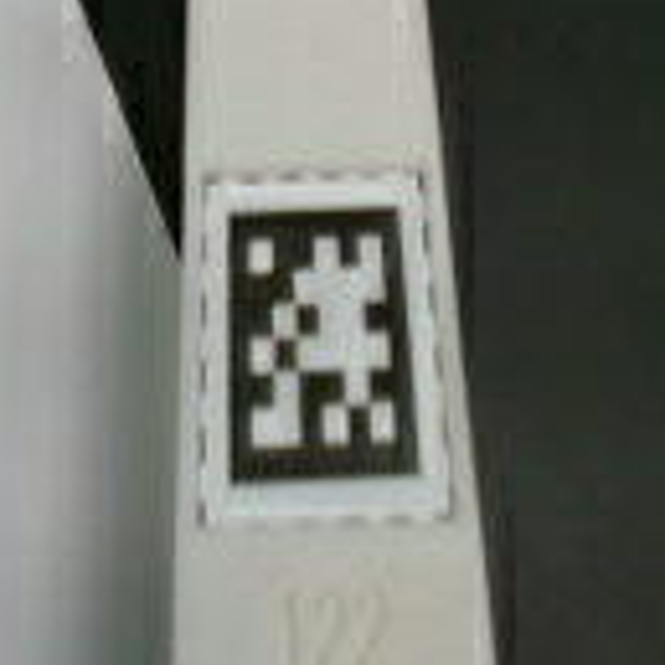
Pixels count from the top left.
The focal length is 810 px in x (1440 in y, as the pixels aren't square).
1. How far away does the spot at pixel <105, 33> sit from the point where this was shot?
5.3 in
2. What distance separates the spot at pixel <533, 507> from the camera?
4.7 in
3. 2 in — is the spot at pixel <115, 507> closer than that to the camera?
no
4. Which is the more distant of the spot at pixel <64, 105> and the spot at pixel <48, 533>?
the spot at pixel <64, 105>
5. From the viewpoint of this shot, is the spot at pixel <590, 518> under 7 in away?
yes
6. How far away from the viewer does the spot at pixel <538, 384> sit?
4.9 in
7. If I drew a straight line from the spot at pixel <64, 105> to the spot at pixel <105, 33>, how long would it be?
0.5 in
